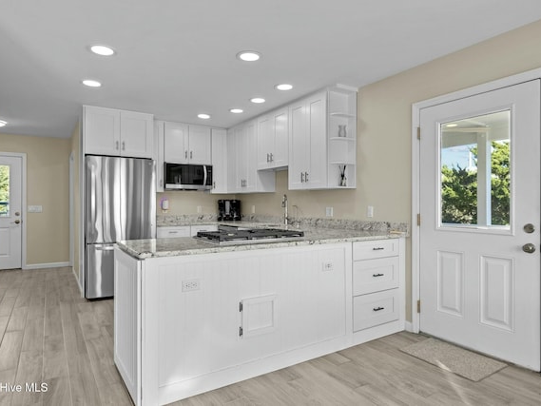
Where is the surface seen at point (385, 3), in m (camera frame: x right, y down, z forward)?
(0.70, -1.21, 2.17)

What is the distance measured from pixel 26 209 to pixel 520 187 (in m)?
7.18

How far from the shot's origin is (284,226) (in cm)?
460

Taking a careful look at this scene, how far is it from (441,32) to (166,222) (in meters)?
4.43

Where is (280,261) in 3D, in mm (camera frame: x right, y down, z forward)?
(67, 418, 2527)

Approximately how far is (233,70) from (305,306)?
2133 mm

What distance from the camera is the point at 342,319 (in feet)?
9.46

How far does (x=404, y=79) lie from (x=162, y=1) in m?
2.22

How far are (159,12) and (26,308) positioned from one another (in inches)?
141

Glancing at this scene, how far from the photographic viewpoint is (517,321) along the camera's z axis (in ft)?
8.22

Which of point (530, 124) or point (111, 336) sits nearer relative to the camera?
point (530, 124)

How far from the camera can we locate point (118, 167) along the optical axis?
443 cm

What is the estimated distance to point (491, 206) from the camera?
8.79 feet

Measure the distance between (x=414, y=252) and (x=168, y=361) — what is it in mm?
2244

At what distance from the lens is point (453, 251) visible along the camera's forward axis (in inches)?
115

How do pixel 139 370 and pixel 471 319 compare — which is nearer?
pixel 139 370

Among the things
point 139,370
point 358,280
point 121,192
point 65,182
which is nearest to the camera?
point 139,370

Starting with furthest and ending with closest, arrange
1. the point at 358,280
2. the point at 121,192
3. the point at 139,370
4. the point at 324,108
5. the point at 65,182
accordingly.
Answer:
the point at 65,182 > the point at 121,192 > the point at 324,108 > the point at 358,280 > the point at 139,370

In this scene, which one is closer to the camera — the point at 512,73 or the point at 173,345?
the point at 173,345

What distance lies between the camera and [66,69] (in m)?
3.17

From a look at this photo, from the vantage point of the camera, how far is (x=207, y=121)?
17.1ft

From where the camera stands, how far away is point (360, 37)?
8.57 ft

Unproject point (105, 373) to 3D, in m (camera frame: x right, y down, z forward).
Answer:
(-1.15, 1.18, 2.45)
